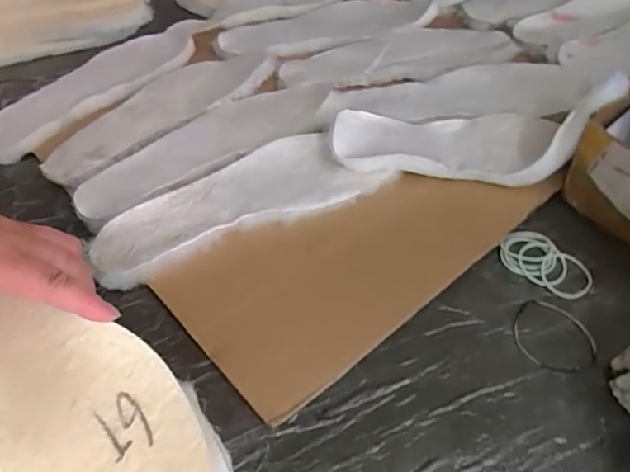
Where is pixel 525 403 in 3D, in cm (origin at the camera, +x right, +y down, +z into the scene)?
(14.3, 11.4, 35.5)

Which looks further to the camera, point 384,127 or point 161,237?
point 384,127

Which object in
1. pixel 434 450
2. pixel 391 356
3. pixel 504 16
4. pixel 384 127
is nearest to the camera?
pixel 434 450

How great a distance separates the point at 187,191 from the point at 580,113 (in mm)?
345

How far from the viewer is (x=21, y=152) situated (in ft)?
1.80

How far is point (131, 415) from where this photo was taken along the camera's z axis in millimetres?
291

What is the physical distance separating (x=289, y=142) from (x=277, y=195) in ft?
0.24

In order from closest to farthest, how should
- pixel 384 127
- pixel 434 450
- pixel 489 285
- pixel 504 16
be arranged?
1. pixel 434 450
2. pixel 489 285
3. pixel 384 127
4. pixel 504 16

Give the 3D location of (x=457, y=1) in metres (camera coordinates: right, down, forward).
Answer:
(0.197, -0.326, 0.721)

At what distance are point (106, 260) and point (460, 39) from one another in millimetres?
493

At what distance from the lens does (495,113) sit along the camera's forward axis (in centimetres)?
52.8

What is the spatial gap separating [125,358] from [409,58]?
476mm

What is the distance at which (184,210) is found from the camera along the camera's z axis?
1.505 ft

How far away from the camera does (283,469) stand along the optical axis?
0.33 meters

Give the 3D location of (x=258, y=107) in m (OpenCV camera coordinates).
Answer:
(-0.062, -0.142, 0.570)

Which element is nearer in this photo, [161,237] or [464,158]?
[161,237]

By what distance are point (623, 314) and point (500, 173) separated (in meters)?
0.15

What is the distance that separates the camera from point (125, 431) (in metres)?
0.28

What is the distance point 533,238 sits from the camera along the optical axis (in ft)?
1.50

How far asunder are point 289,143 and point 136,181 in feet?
0.49

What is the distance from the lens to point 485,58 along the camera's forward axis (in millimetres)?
600

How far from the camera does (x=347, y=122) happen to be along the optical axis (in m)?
0.49

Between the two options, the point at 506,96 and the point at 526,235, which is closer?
the point at 526,235
